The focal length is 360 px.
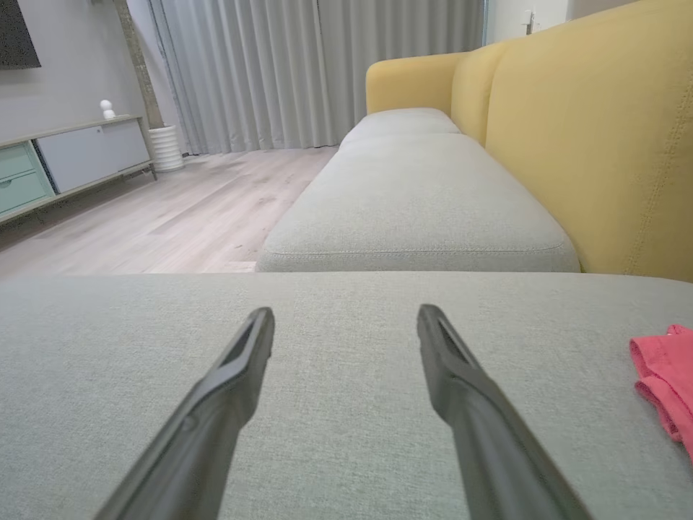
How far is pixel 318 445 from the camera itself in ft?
0.717

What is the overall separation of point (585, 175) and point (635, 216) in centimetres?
13.9

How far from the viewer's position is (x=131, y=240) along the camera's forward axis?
1.717 m

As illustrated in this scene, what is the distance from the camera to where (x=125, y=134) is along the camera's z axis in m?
2.600

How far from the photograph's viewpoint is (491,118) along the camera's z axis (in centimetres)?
137.6

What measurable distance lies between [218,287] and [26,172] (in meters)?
2.204

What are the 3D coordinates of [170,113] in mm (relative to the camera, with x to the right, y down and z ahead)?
(-1707, -1410, 3497)

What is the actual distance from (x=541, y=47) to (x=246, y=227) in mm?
1332

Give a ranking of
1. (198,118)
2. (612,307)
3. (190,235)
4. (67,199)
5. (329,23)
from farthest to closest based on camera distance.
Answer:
(198,118)
(329,23)
(67,199)
(190,235)
(612,307)

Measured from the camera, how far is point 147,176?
3125 mm

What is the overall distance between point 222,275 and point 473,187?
0.535m

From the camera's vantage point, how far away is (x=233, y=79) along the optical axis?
353.6 cm

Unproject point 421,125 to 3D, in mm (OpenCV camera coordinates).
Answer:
(350, -630, 1729)

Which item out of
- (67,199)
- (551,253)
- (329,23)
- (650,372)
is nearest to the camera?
(650,372)

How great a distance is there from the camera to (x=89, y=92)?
2.658m

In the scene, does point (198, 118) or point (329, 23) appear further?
point (198, 118)

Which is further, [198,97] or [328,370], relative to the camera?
[198,97]

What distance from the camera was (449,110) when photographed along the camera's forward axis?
99.90 inches

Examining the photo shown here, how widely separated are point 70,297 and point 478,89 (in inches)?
63.90

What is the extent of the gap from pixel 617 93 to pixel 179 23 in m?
3.972

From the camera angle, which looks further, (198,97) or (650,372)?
(198,97)

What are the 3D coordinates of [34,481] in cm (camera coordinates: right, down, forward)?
(-20.6, 14.5, 21.1)

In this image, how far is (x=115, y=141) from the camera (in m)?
2.501
